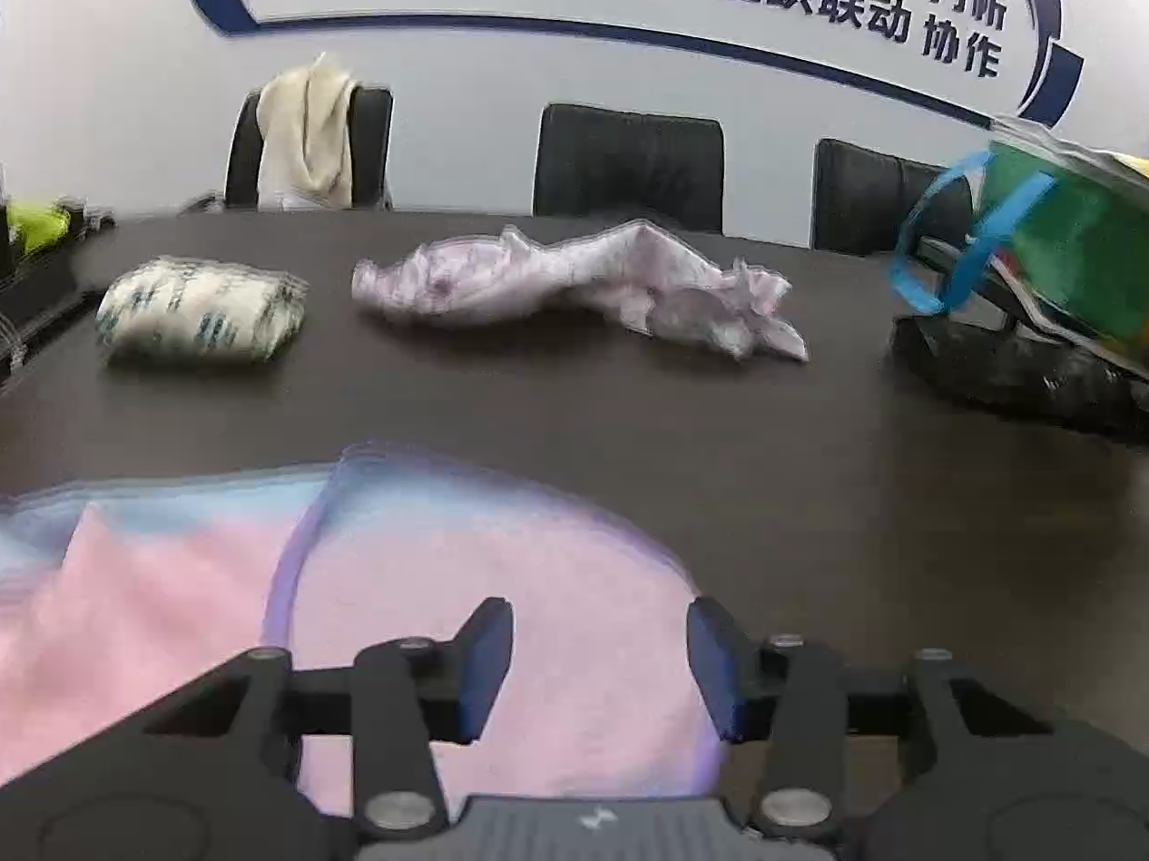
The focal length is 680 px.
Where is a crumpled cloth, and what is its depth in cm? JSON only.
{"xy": [586, 284], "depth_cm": 59.3}
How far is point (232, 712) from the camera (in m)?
0.075
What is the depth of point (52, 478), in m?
0.323
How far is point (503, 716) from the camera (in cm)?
23.9
